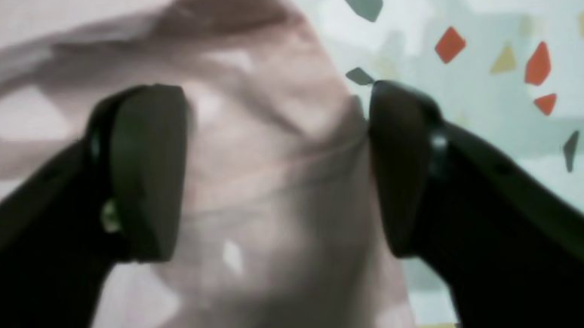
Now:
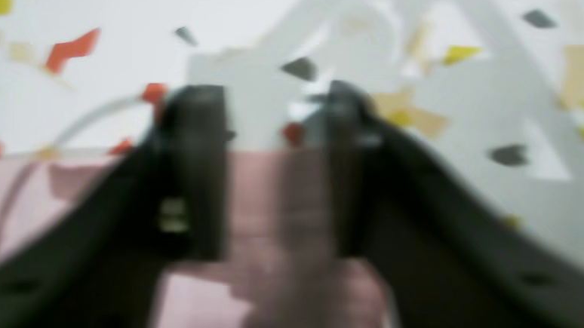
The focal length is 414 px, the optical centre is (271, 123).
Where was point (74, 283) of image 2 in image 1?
on the gripper
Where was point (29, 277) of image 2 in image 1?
on the gripper
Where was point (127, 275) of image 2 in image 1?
on the gripper
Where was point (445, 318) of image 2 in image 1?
on the gripper
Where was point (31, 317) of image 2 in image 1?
on the gripper
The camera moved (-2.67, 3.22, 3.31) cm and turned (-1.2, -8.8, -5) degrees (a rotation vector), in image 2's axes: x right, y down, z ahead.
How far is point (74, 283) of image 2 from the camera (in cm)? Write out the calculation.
Match in image 1: it moves with the camera, so can't triangulate
Depth by eye: about 5.8 cm
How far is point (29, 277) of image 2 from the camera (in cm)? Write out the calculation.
Match in image 1: it moves with the camera, so can't triangulate
Depth by eye: about 5.7 cm
